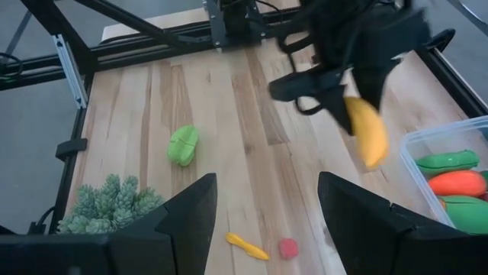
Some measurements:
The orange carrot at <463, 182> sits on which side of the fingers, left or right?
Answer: Right.
